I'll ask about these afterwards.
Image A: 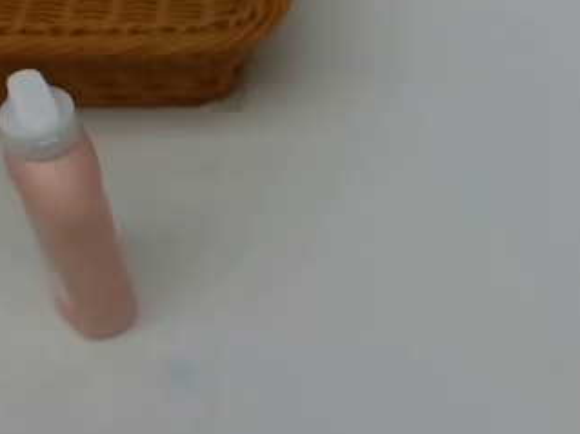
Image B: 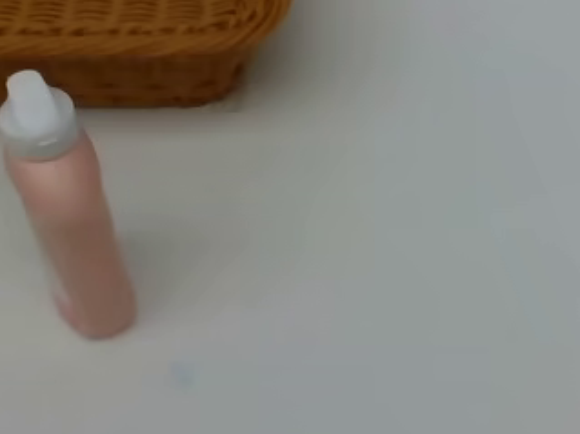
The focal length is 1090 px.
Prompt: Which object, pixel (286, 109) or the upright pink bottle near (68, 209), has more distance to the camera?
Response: Pixel (286, 109)

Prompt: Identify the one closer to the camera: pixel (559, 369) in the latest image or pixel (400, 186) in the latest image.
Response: Pixel (559, 369) in the latest image

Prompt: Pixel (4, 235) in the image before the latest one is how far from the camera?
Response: 0.504 m

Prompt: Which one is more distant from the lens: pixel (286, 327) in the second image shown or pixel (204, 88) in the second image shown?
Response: Pixel (204, 88) in the second image shown

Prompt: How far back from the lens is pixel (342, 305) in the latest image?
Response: 0.464 m

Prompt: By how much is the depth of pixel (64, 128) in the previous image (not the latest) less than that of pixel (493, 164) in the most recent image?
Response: 0.123 m

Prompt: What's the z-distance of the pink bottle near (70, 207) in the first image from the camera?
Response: 0.400 m

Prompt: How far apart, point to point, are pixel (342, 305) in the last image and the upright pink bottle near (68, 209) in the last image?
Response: 0.128 m

